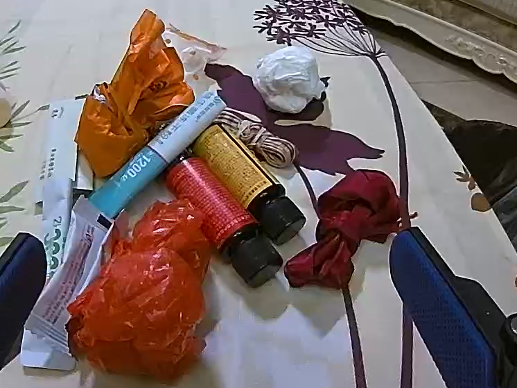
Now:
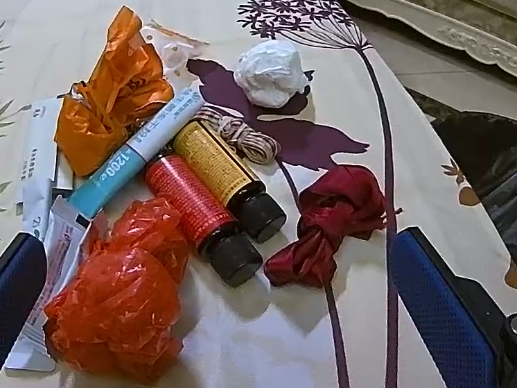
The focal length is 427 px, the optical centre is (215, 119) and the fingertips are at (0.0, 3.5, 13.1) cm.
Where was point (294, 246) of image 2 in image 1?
[314, 248]
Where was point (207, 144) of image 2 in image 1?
[228, 147]
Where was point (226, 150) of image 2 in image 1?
[246, 153]
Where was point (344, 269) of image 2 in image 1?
[360, 271]
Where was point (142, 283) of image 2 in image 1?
[170, 282]
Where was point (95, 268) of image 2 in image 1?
[122, 267]
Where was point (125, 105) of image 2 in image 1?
[146, 108]
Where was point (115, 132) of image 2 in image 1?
[136, 133]
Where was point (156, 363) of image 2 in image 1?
[179, 361]
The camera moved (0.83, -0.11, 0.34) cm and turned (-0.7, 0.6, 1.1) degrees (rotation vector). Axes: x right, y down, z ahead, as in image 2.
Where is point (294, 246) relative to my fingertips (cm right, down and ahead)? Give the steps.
Same point in image 1: (314, 248)
Lens distortion: too large to triangulate
Depth by eye ≈ 17.1 cm
Right of the camera ≈ 3.3 cm
Down from the camera ≈ 5.3 cm
From the fingertips = (right, down, depth) - fingertips = (3.3, 5.3, 17.1) - (0.0, 3.5, 13.1) = (3.3, 1.8, 4.0) cm
Between the fingers? no
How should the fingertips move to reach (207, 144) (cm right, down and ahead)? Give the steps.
Same point in image 1: (228, 147)
Lens distortion: small
Corrected for the turn = (228, 147) rotated by (0.7, -0.6, -1.1) degrees = (224, 142)
Disparity in x = 224 - 207 = 17 px
Pixels from centre = 224 - 215 = 9 px
Depth = (focal length × move right - pixels from centre × move ahead) / disparity = (427 × 0.83 - 9 × 0.34) / 17 = (354.41 - 3.06) / 17 = 351.35 / 17 = 20.7 cm
Right of the camera = (x - centre x) × depth / focal length = (207 - 215) × 20.7 / 427 = -0.4 cm
Down from the camera = (y - centre y) × depth / focal length = (144 - 119) × 20.7 / 427 = 1.2 cm
From the fingertips = (right, down, depth) - fingertips = (-0.4, 1.2, 20.7) - (0.0, 3.5, 13.1) = (-0.4, -2.3, 7.6) cm
Between the fingers? no
